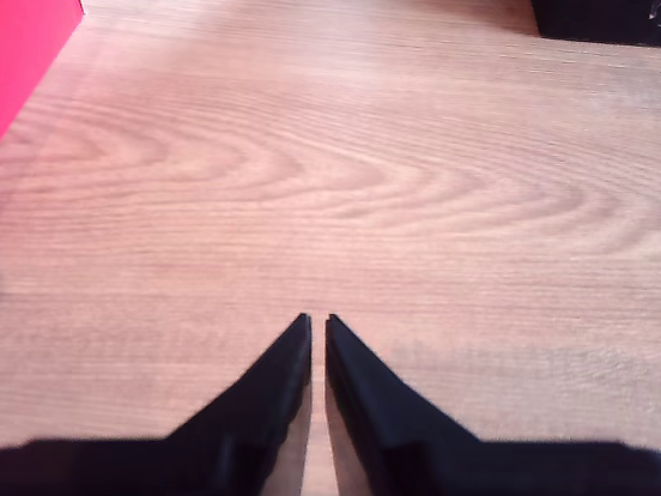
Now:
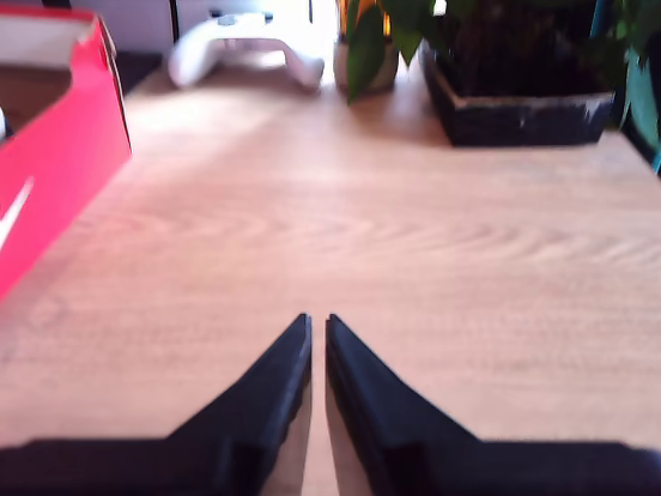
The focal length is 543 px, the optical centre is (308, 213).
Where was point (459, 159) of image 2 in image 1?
[546, 59]
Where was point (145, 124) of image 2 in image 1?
out of view
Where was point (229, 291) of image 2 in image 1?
[218, 277]
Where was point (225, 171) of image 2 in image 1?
[216, 56]
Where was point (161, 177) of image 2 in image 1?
[125, 59]
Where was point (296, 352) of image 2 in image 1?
on the gripper
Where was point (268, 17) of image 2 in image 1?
out of view
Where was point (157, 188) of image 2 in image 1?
[120, 80]
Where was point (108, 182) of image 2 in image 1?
[52, 62]
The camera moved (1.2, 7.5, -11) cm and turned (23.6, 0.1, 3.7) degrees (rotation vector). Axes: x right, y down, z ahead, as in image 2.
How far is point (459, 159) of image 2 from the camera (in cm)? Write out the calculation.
Match in image 1: (546, 59)
Lens distortion: small
Without the rotation = (546, 59) rotated by (-23.6, -0.1, -3.7) degrees = (534, 272)
Disparity in y = 272 − 159 = 113 px
Pixels from centre = 272 − 213 = 59 px
Depth = (focal length × move down − pixels from centre × move ahead) / disparity = (543 × 7.5 − 59 × (-11)) / 113 = (4072.5 − (-649)) / 113 = 4721.5 / 113 = 41.8 cm
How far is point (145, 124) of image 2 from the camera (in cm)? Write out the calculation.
Match in image 1: out of view, so can't triangulate
Estimated depth ≈ 48.4 cm
